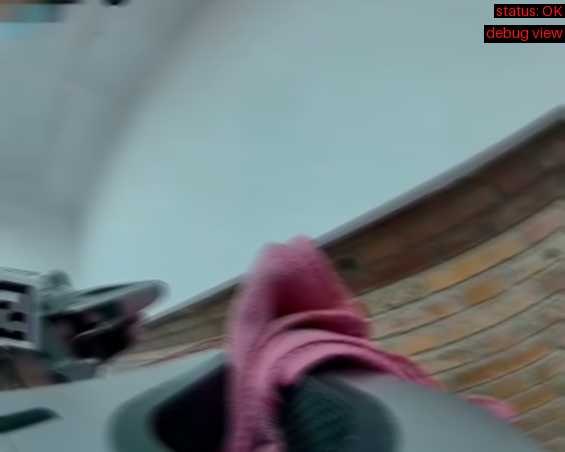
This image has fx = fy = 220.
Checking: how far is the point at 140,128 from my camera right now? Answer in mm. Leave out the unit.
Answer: 1072
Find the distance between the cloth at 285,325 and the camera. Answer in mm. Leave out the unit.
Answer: 93
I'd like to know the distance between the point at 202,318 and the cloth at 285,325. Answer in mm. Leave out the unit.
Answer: 814
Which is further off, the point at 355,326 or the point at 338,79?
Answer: point at 338,79
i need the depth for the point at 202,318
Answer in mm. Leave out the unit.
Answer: 772
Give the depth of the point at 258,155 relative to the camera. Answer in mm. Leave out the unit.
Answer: 551
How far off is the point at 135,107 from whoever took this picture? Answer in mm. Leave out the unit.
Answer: 1236
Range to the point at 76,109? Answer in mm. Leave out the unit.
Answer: 1092
